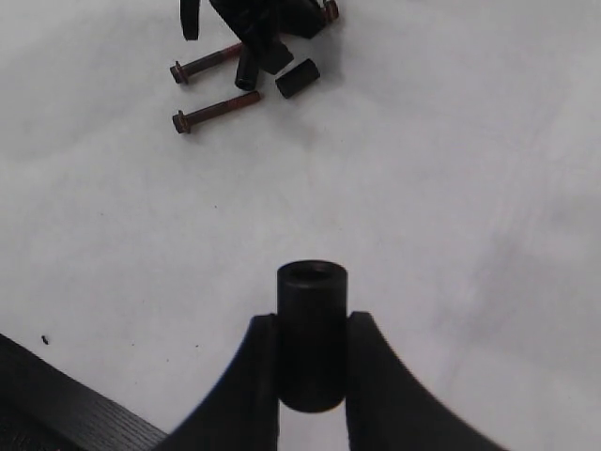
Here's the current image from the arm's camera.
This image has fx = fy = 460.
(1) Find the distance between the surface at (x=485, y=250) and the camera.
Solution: 34.2 centimeters
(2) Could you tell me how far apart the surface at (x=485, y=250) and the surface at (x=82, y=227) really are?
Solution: 31.9 centimeters
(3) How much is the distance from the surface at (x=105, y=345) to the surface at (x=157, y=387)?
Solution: 5.3 centimeters
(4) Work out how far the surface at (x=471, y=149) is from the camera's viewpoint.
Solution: 36.4 centimeters
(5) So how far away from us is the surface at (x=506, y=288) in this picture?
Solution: 33.4 centimeters
